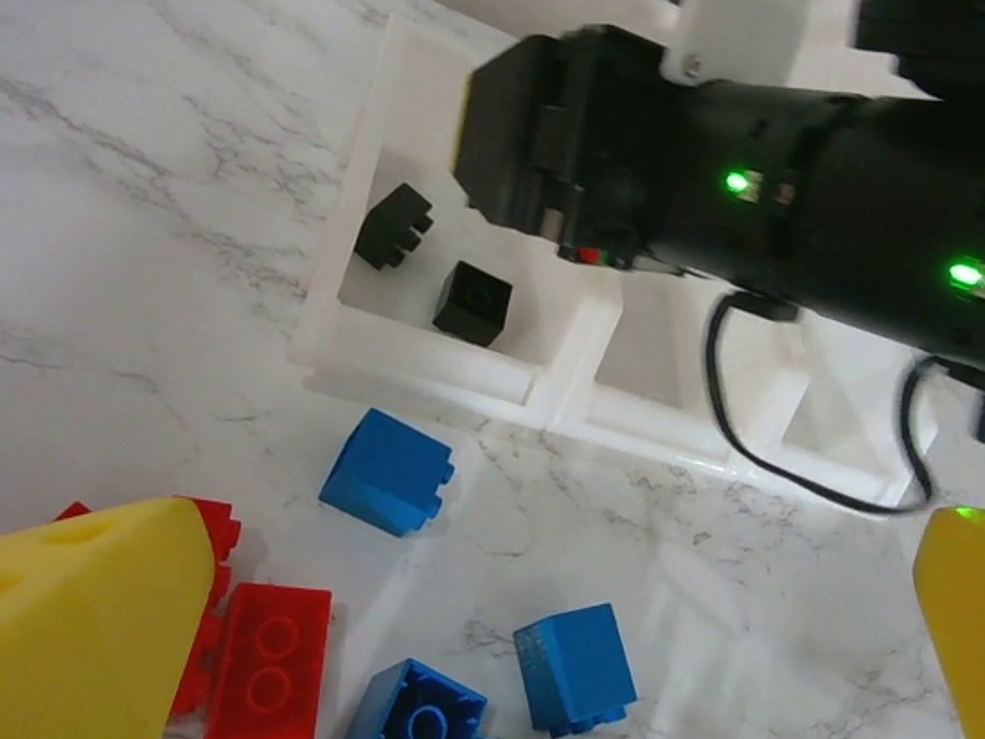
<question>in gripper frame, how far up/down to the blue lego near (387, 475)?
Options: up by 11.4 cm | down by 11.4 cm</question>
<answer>down by 11.4 cm</answer>
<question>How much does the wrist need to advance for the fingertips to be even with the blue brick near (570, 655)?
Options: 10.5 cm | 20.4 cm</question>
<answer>10.5 cm</answer>
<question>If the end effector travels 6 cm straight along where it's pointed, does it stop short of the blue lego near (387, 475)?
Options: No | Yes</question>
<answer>Yes</answer>
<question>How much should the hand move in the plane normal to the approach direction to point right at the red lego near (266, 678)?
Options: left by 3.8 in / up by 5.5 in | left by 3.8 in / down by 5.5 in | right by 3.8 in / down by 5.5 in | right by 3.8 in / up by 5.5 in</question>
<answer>left by 3.8 in / down by 5.5 in</answer>
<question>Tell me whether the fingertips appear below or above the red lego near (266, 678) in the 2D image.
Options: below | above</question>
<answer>above</answer>
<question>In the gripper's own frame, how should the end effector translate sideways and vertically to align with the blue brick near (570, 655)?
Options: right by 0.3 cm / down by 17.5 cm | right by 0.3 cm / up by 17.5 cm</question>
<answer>right by 0.3 cm / down by 17.5 cm</answer>
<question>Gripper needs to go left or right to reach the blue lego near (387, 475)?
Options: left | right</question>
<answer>left</answer>
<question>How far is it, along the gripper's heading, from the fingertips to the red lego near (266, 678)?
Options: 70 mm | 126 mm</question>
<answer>70 mm</answer>
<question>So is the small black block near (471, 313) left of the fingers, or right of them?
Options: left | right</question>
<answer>left</answer>
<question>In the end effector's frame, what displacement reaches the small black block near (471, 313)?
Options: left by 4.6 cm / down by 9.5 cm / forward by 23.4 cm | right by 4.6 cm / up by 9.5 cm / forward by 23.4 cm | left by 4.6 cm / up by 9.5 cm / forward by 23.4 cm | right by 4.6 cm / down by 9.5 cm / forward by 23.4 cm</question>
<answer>left by 4.6 cm / down by 9.5 cm / forward by 23.4 cm</answer>
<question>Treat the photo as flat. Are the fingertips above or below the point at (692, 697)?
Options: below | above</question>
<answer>above</answer>
